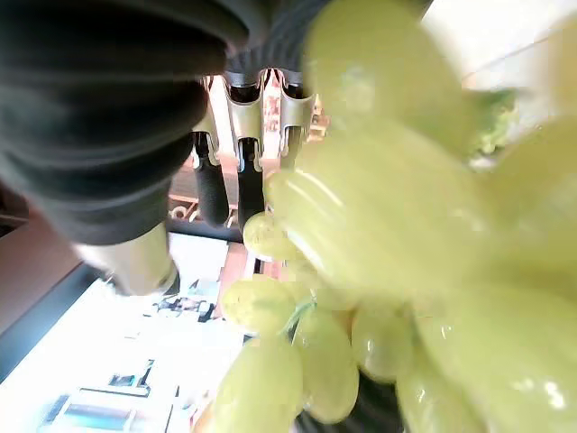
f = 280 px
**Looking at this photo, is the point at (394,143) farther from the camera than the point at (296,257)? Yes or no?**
No

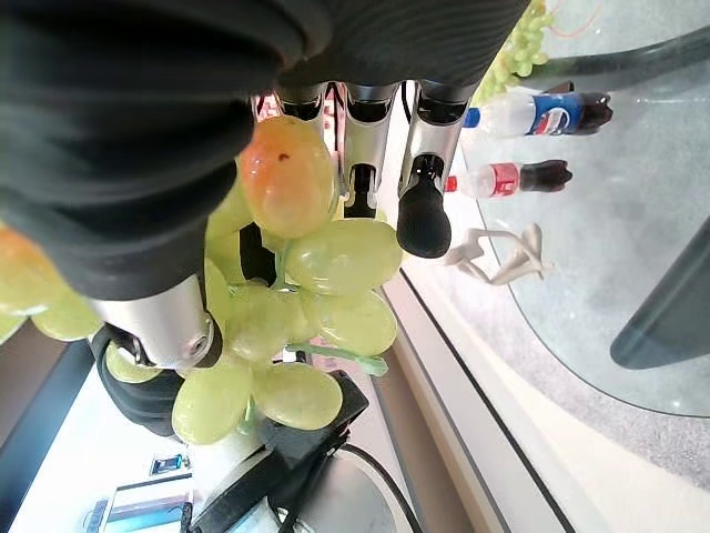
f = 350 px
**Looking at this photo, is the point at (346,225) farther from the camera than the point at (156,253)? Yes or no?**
Yes

